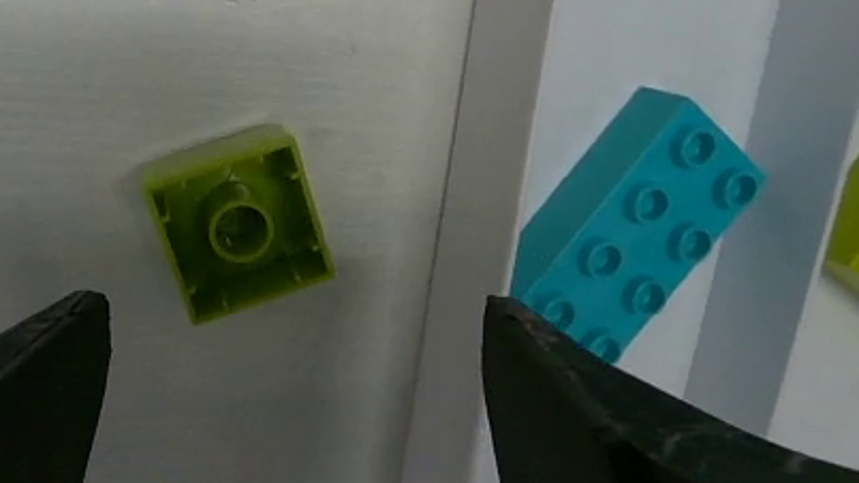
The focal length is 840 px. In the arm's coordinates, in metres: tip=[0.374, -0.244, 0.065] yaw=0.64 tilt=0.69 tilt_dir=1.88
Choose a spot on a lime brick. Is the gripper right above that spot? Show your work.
Lime brick: at (238, 221)
Where the gripper would land: (263, 271)
Gap right in the picture ≈ -0.004 m
Gap up in the picture ≈ 0.011 m
Picture right, in the arm's axes = (cos(yaw), sin(yaw)) = (cos(0.64), sin(0.64)) = (0.802, 0.597)
Picture up, in the arm's axes = (-sin(yaw), cos(yaw)) = (-0.597, 0.802)
Move = gap right × picture right + gap up × picture up = -0.004 × (0.802, 0.597) + 0.011 × (-0.597, 0.802) = (-0.010, 0.006) m
Goal = tip + move = (0.374, -0.244) + (-0.010, 0.006) = (0.364, -0.238) m
Length of the move = √((-0.010)² + 0.006²) = 0.012 m
Lined up (within 0.02 m)? 0.012 < 0.02, so yes
